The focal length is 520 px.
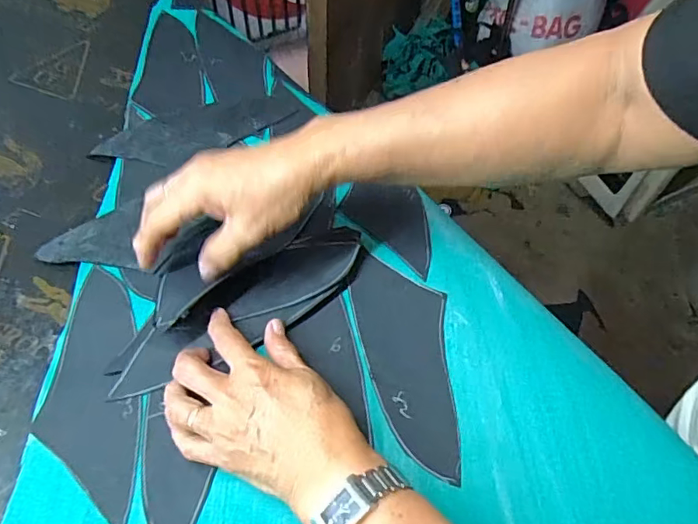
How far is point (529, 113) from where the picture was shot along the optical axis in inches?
12.87

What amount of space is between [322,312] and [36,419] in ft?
0.72

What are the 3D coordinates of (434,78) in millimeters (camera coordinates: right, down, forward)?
(264, -568, 1618)

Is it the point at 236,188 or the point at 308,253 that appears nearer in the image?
the point at 236,188

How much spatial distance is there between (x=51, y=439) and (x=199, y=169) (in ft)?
0.70

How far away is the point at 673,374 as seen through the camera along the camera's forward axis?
1190mm

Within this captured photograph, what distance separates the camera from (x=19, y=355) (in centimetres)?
40.1

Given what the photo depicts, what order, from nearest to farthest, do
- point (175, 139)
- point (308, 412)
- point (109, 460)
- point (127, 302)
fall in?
point (308, 412) → point (109, 460) → point (127, 302) → point (175, 139)

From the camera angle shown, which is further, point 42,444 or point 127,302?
point 127,302

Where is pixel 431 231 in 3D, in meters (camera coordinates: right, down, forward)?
(0.073, -0.027, 0.462)

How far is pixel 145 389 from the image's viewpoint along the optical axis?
0.38 meters

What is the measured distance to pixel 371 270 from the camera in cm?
43.2

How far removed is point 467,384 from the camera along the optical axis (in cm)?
38.9

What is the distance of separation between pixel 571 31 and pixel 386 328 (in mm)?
1400

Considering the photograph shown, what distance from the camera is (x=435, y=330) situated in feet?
1.34

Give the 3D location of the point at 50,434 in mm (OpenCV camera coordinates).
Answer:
(-209, 121, 365)

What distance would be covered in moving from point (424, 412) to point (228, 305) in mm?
173

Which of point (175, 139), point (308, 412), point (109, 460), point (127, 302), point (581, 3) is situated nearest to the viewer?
point (308, 412)

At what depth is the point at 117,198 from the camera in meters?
0.47

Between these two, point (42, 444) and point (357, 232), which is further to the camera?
point (357, 232)

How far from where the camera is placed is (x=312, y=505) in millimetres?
285

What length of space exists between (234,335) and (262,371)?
0.04m

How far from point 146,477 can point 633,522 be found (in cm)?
32.5
